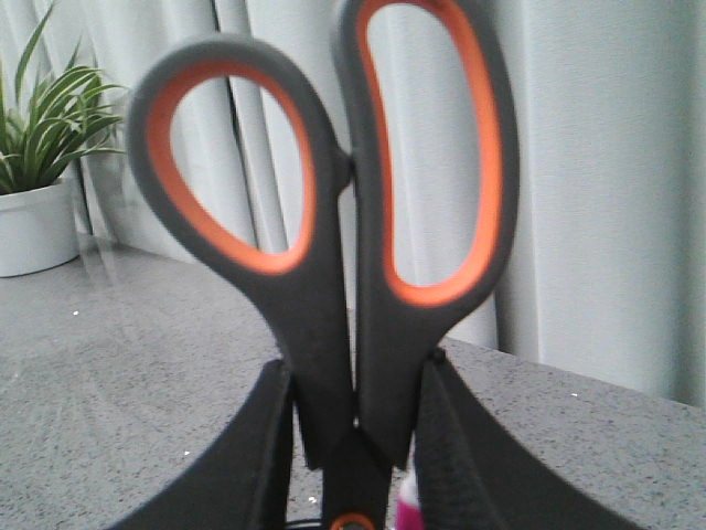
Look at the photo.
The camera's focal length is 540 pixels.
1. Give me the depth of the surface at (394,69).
Approx. 442 mm
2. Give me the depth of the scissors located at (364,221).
Approx. 98 mm
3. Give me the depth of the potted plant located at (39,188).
Approx. 883 mm
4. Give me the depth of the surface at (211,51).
Approx. 88 mm
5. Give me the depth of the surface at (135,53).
Approx. 754 mm
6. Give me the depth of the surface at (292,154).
Approx. 563 mm
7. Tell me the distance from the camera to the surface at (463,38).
Approx. 95 mm
